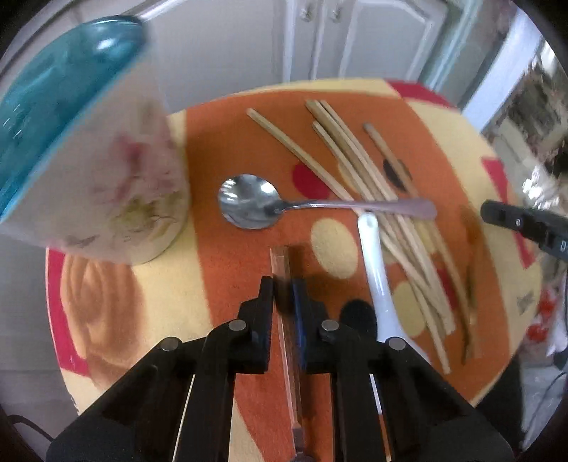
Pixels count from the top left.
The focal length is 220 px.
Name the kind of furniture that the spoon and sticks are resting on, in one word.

Table

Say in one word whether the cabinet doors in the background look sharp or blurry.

Blurry

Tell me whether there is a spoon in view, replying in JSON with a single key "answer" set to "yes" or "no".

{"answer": "yes"}

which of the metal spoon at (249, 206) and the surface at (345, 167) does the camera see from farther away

It's the surface at (345, 167).

